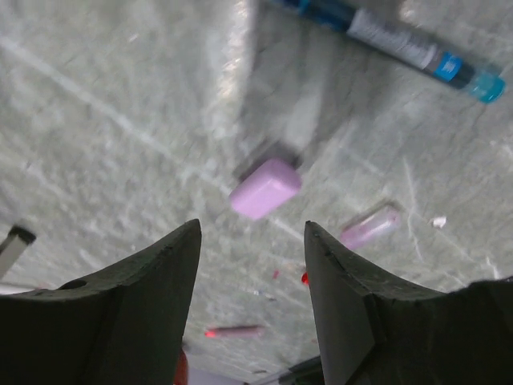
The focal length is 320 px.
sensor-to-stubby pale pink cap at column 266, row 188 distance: 15.9 centimetres
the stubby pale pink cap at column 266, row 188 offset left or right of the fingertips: 0.7 centimetres right
